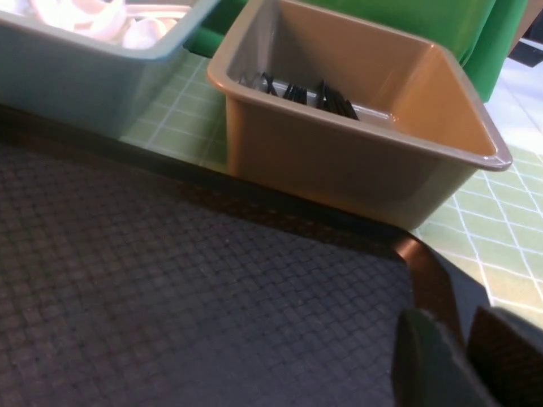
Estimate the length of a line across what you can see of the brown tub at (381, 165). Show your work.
Real size ≈ 22.1 cm
Edges: (208, 69), (510, 163)
Size in pixels = sqrt((510 - 208)^2 + (163 - 69)^2) = 316 px
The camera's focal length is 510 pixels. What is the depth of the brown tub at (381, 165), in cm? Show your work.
Depth = focal length * real size / size in pixels = 510 * 22.1 / 316 = 35.7 cm
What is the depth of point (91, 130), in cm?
42.6
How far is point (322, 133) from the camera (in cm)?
36.1
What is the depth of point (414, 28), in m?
0.607
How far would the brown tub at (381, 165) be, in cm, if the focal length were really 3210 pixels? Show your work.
Depth = focal length * real size / size in pixels = 3210 * 22.1 / 316 = 224.5 cm
